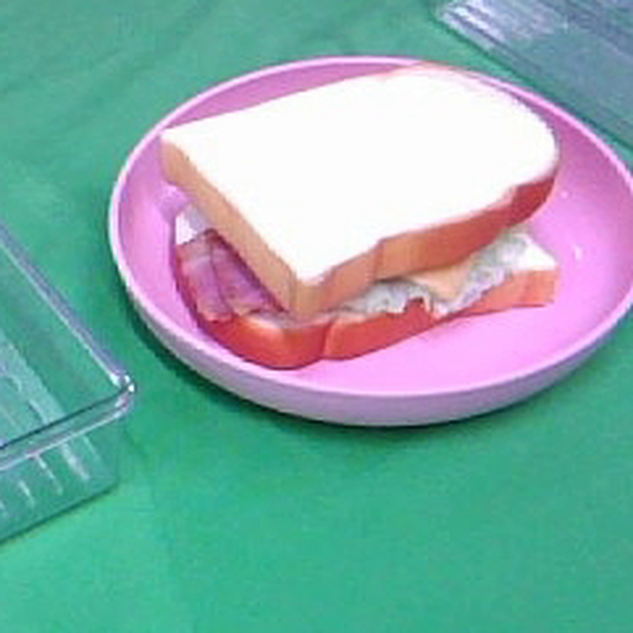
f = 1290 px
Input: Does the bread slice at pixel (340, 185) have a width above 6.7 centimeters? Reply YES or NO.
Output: YES
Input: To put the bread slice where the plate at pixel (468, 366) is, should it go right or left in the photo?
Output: right
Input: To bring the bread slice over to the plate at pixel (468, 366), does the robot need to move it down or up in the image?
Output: down
